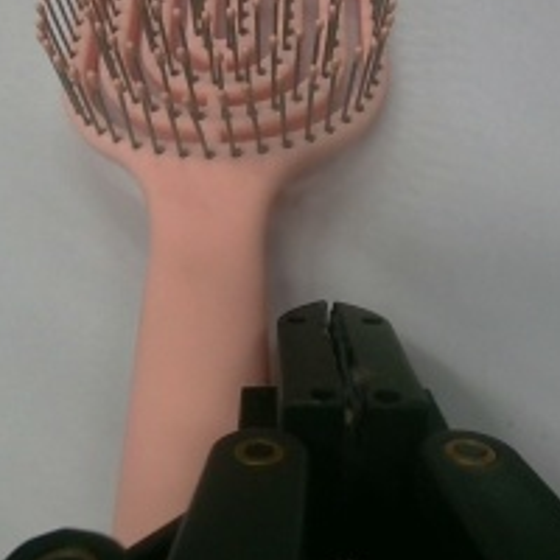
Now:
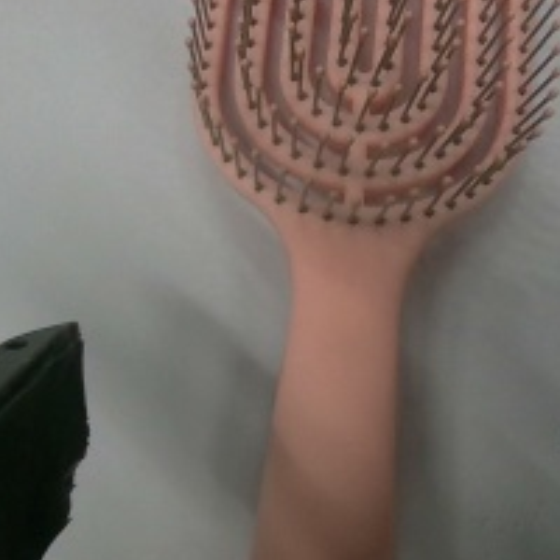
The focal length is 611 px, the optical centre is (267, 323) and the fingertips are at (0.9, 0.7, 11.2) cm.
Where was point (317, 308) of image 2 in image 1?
[175, 235]
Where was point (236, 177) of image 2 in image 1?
[95, 136]
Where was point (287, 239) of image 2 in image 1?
[143, 179]
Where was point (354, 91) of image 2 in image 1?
[211, 53]
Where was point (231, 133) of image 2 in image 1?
[94, 104]
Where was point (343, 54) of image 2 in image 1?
[199, 25]
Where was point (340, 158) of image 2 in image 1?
[195, 106]
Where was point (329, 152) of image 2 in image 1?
[189, 106]
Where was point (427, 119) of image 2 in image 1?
[285, 71]
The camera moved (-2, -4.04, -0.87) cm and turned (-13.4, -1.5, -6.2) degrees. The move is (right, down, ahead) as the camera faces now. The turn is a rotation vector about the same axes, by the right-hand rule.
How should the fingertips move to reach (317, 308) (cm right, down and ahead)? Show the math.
Same point in image 1: (175, 235)
Lens distortion: small
With the camera's turn undone = (175, 235) rotated by (13.4, 1.5, 6.2) degrees = (205, 73)
Disparity in y = 73 - 308 = -235 px
Pixels from centre = 73 - 323 = -250 px
Depth = (focal length · move down - pixels from centre · move ahead) / disparity = (611 · (-4.04) - (-250) · (-0.87)) / (-235) = (-2468.44 - 217.5) / (-235) = -2685.94 / (-235) = 11.4 cm
Right of the camera = (x - centre x) · depth / focal length = (317 - 267) · 11.4 / 611 = 0.9 cm
Down from the camera = (y - centre y) · depth / focal length = (308 - 323) · 11.4 / 611 = -0.3 cm
From the fingertips = (right, down, depth) - fingertips = (0.9, -0.3, 11.4) - (0.9, 0.7, 11.2) = (0.0, -1.0, 0.2) cm
Between the fingers? yes
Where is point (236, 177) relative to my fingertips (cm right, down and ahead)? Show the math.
Same point in image 1: (95, 136)
Lens distortion: small
With the camera's turn undone = (95, 136) rotated by (13.4, 1.5, 6.2) degrees = (126, -53)
Disparity in y = -53 - 177 = -230 px
Pixels from centre = -53 - 323 = -376 px
Depth = (focal length · move down - pixels from centre · move ahead) / disparity = (611 · (-4.04) - (-376) · (-0.87)) / (-230) = (-2468.44 - 327.12) / (-230) = -2795.56 / (-230) = 12.2 cm
Right of the camera = (x - centre x) · depth / focal length = (236 - 267) · 12.2 / 611 = -0.6 cm
Down from the camera = (y - centre y) · depth / focal length = (177 - 323) · 12.2 / 611 = -2.9 cm
From the fingertips = (right, down, depth) - fingertips = (-0.6, -2.9, 12.2) - (0.9, 0.7, 11.2) = (-1.5, -3.6, 1.0) cm
Between the fingers? no
